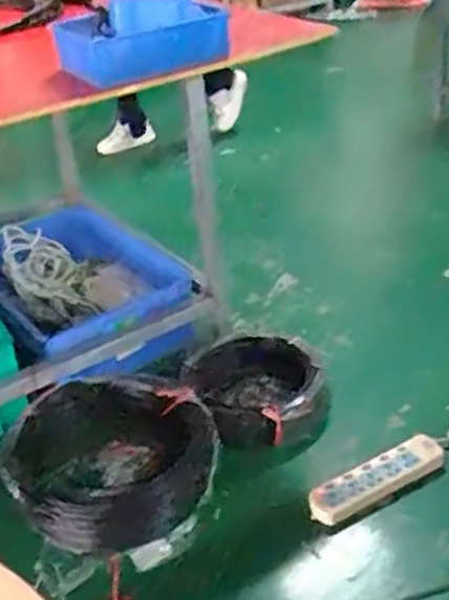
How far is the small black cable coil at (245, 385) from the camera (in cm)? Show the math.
Opposite edges: (180, 382), (327, 382)
Physical size ≈ 33.8 cm
Size in the image = 327 - 180 = 147 px
Focal length ≈ 760 px
Distance from the camera = focal length · physical size / size in the image = 760 · 33.8 / 147 = 174.7 cm
